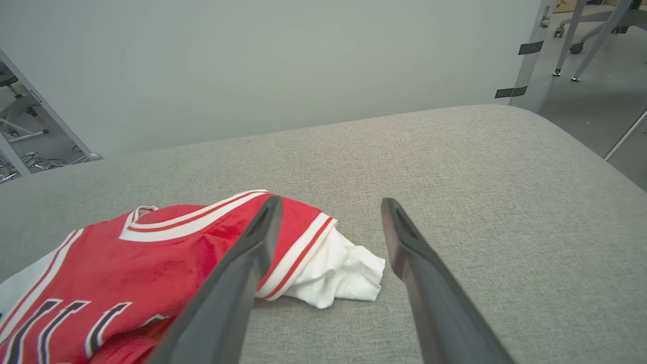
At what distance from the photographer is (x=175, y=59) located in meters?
0.536

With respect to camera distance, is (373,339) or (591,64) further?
(591,64)

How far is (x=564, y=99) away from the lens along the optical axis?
1114mm

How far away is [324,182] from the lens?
287 millimetres

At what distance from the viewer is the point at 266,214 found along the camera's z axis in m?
0.093

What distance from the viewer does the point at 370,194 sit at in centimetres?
26.2

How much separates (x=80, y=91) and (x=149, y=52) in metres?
0.252

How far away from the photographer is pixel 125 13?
0.473 m

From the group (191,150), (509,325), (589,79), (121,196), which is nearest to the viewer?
(509,325)

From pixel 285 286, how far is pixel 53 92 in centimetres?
85.2

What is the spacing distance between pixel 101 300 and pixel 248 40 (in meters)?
0.504

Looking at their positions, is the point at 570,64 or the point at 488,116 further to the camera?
the point at 570,64

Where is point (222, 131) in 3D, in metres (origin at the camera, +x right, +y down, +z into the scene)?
(-0.269, -0.132, 0.658)

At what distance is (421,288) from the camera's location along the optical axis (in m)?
0.069

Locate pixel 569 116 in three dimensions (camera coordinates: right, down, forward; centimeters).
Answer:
(105.9, -27.9, 102.2)

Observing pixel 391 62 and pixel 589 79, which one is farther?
pixel 589 79

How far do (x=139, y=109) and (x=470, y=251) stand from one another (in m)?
0.770

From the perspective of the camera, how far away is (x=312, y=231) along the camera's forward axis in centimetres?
19.4

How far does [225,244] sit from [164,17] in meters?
0.529

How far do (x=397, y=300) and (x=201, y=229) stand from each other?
0.165 meters

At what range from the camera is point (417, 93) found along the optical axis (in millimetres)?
561

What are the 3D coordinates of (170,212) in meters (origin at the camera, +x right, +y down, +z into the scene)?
(-0.141, 0.029, 0.226)

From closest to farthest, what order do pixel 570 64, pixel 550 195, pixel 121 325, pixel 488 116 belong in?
pixel 121 325 < pixel 550 195 < pixel 488 116 < pixel 570 64
